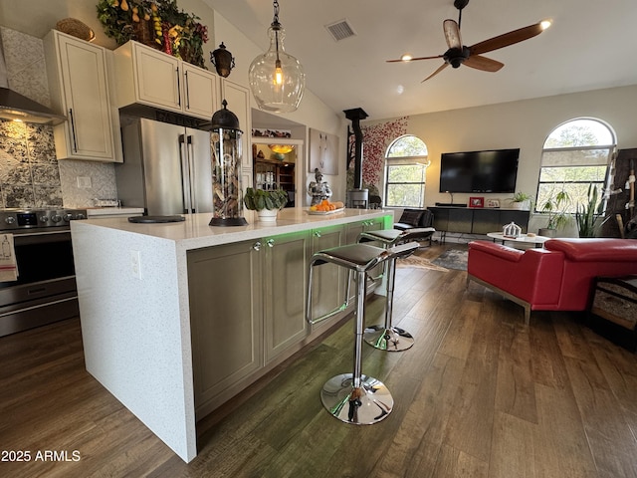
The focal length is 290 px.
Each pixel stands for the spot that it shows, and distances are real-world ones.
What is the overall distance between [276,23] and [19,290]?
2723mm

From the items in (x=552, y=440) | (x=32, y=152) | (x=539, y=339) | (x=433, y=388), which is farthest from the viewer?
(x=32, y=152)

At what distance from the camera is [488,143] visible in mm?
6176

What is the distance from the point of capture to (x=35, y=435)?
4.37ft

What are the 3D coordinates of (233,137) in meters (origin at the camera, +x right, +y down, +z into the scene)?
(-0.42, -0.50, 1.42)

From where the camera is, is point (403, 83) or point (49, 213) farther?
point (403, 83)

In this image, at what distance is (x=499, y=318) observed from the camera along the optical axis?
8.72ft

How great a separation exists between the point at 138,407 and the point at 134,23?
3.48m

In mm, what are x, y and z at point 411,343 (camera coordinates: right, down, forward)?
(710, 793, 2195)

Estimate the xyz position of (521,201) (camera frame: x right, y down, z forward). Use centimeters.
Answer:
(400, -74, 568)

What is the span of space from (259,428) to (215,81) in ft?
12.2

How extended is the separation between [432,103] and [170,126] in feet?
17.8

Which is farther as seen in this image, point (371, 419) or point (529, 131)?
point (529, 131)

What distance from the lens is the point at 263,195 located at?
162 centimetres

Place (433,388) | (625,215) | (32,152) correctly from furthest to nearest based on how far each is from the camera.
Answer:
(625,215)
(32,152)
(433,388)

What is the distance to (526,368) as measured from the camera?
6.18 ft

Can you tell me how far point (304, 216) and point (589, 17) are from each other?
4.54 meters

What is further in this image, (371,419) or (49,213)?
(49,213)

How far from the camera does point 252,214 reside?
2105 millimetres

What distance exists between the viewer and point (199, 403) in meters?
1.34

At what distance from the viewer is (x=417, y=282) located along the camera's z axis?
3721mm

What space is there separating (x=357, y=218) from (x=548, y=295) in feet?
5.75

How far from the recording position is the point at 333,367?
187 cm
